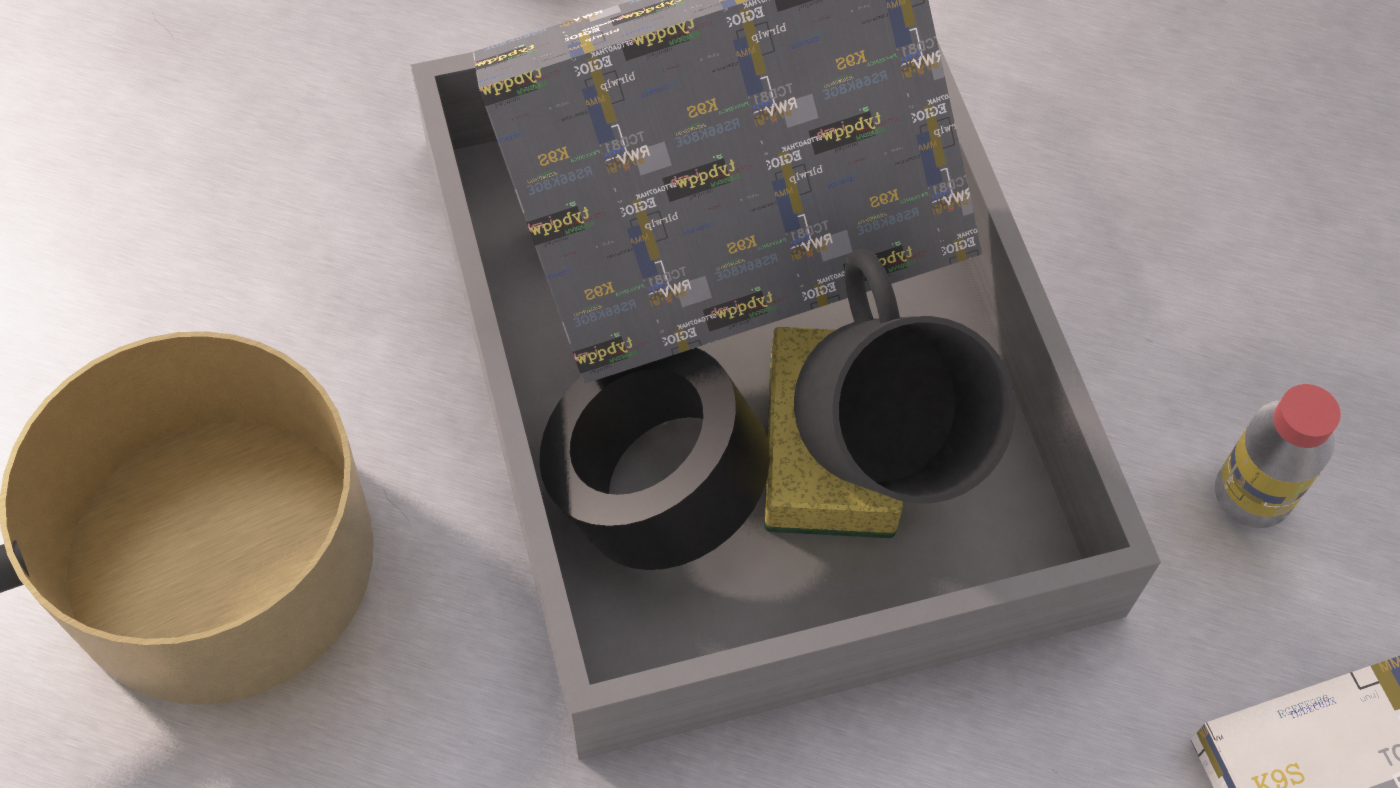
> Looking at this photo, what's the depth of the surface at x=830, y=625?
about 85.6 cm
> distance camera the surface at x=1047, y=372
about 94.0 cm
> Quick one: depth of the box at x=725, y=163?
about 87.6 cm
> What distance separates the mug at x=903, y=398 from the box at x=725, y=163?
about 15.9 cm
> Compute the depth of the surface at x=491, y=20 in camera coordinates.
about 112.7 cm
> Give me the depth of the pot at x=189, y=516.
about 95.5 cm
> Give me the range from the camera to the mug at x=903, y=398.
about 92.8 cm
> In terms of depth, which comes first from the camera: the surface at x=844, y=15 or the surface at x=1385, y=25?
the surface at x=844, y=15
